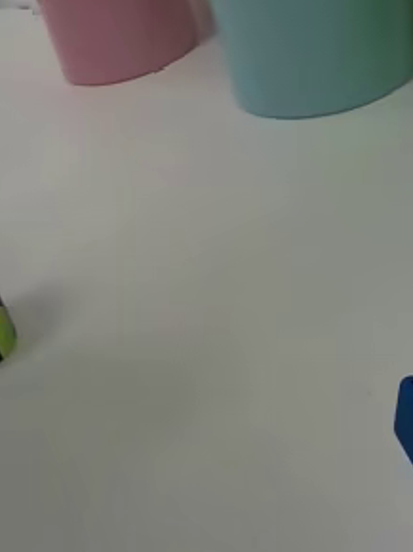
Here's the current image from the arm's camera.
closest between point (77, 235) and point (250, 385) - Point (250, 385).
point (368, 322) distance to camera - 390 mm.
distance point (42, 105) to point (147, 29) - 131 mm.
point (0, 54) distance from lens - 926 mm.
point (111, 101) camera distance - 708 mm.
